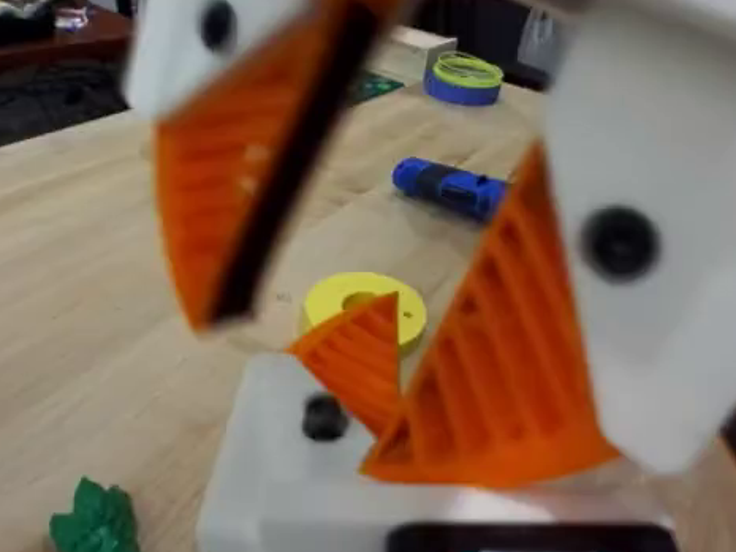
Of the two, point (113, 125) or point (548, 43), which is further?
point (548, 43)

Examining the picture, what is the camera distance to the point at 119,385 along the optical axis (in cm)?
36.3

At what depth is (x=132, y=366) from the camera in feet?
1.24

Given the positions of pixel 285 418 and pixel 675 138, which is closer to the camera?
pixel 675 138

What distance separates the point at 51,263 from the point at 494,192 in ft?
1.26

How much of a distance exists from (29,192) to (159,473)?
0.34 meters

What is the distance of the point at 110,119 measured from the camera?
2.225ft

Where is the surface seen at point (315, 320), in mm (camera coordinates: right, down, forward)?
(-36, 31, 408)

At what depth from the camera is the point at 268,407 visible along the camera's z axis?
0.13m

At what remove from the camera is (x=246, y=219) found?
164 mm

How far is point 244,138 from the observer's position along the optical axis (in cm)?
15.7

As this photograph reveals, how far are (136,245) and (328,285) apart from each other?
0.17m

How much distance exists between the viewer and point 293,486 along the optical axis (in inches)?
4.47

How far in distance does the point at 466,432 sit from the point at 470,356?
0.062 feet

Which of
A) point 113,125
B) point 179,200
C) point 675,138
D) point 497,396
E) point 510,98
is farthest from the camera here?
point 510,98

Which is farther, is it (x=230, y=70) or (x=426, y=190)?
(x=426, y=190)

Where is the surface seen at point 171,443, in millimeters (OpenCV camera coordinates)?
(-111, 95, 332)

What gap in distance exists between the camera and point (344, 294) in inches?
17.12

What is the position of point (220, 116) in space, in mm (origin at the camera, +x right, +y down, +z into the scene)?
(-39, -42, 156)

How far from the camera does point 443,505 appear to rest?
0.392 feet

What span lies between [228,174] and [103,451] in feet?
0.76

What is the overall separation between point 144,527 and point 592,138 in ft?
0.95

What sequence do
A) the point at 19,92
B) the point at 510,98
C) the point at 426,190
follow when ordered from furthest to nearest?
the point at 19,92 > the point at 510,98 > the point at 426,190
